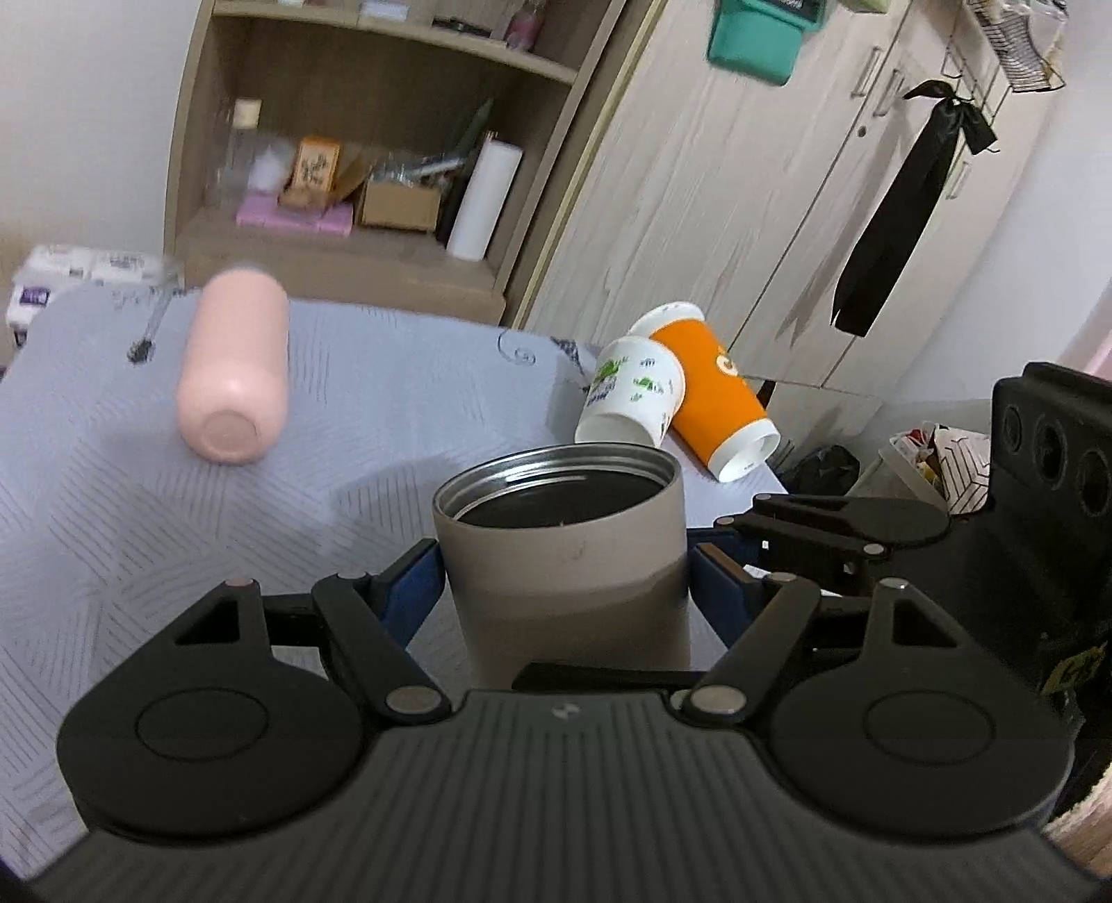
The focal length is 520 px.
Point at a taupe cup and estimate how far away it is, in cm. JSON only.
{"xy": [566, 556], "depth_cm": 11.3}
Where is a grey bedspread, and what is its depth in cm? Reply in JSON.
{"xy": [389, 389], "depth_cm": 32.0}
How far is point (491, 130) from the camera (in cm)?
76.5
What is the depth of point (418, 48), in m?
0.65
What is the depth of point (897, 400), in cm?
124.2
